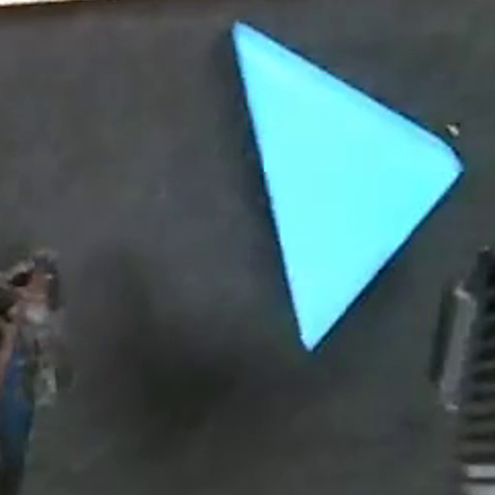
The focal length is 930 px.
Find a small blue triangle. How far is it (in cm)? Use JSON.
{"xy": [356, 172], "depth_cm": 12.9}
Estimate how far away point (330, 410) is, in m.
0.16
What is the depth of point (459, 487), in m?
0.09
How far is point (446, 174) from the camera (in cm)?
12.9
